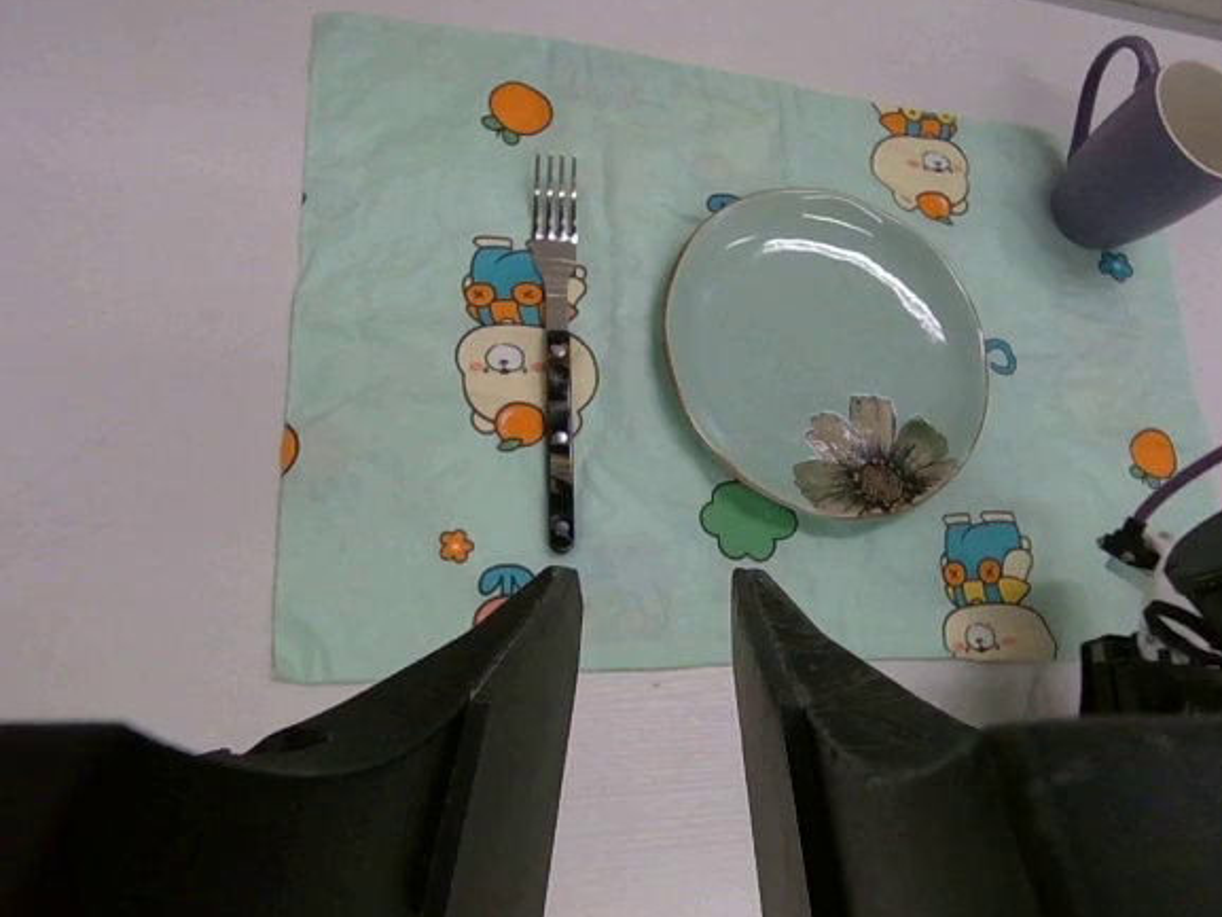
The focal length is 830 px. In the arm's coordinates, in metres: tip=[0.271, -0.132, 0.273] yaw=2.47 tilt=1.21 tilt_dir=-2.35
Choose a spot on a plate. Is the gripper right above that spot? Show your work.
Plate: pixel (820, 331)
Going straight down, the gripper lands at: (518, 686)
Offset right in the image ≈ 0.160 m
Offset up in the image ≈ 0.202 m
Image right, in the arm's axes = (cos(yaw), sin(yaw)) = (cos(2.47), sin(2.47)) = (-0.783, 0.622)
Image up, in the arm's axes = (-sin(yaw), cos(yaw)) = (-0.622, -0.783)
Move = offset right × image right + offset up × image up = 0.160 × (-0.783, 0.622) + 0.202 × (-0.622, -0.783) = (-0.251, -0.059) m
Goal = tip + move = (0.271, -0.132) + (-0.251, -0.059) = (0.020, -0.191) m
Length of the move = √((-0.251)² + (-0.059)²) = 0.258 m
Lined up (within 0.02 m)? 0.258 ≥ 0.02, so no
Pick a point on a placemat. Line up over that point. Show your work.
Placemat: pixel (411, 528)
Going straight down, the gripper lands at: (518, 686)
Offset right in the image ≈ -0.054 m
Offset up in the image ≈ 0.072 m
Image right, in the arm's axes = (cos(yaw), sin(yaw)) = (cos(2.47), sin(2.47)) = (-0.783, 0.622)
Image up, in the arm's axes = (-sin(yaw), cos(yaw)) = (-0.622, -0.783)
Move = offset right × image right + offset up × image up = -0.054 × (-0.783, 0.622) + 0.072 × (-0.622, -0.783) = (-0.003, -0.090) m
Goal = tip + move = (0.271, -0.132) + (-0.003, -0.090) = (0.268, -0.222) m
Length of the move = √((-0.003)² + (-0.090)²) = 0.090 m
Lined up before the move (within 0.02 m)? 0.090 ≥ 0.02, so no
